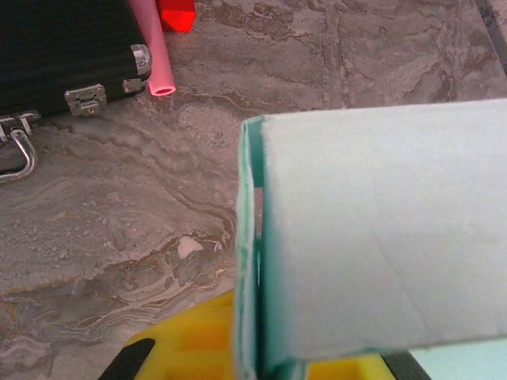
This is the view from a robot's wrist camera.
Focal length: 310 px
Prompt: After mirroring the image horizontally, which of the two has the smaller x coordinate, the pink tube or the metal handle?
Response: the pink tube

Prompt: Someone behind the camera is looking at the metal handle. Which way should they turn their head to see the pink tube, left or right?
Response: right

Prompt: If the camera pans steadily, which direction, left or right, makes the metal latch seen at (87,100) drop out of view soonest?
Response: right

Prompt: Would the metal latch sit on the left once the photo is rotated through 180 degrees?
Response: no

